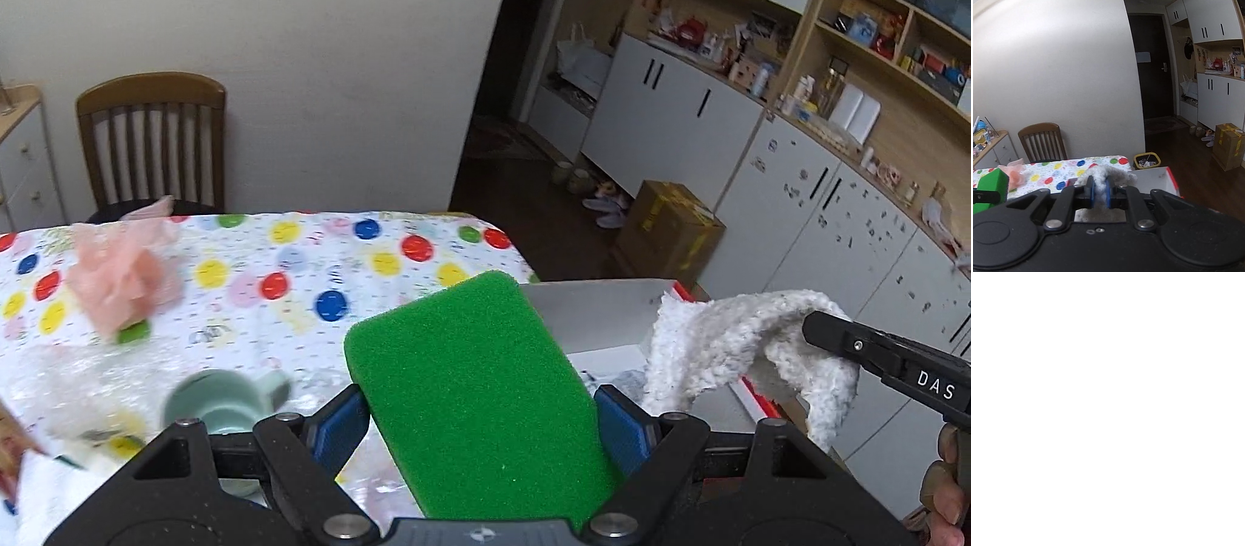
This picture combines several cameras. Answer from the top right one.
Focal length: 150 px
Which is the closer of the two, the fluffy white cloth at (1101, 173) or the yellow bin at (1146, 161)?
The fluffy white cloth
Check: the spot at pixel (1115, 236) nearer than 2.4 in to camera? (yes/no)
Yes
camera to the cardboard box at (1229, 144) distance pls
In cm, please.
124.8 cm
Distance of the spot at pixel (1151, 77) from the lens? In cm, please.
271.1 cm
